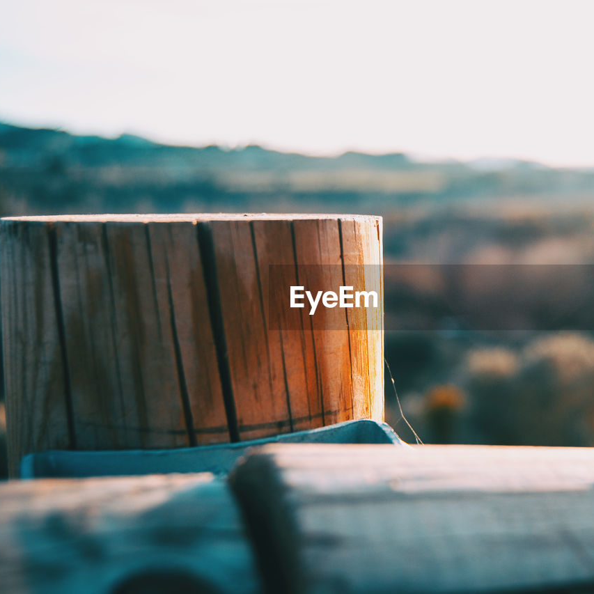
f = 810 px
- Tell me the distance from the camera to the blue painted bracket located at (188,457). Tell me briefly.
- Somewhere near 0.210 metres.
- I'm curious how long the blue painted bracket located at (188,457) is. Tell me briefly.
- around 0.098 metres
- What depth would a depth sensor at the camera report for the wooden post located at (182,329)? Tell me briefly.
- Roughly 0.218 metres from the viewpoint.
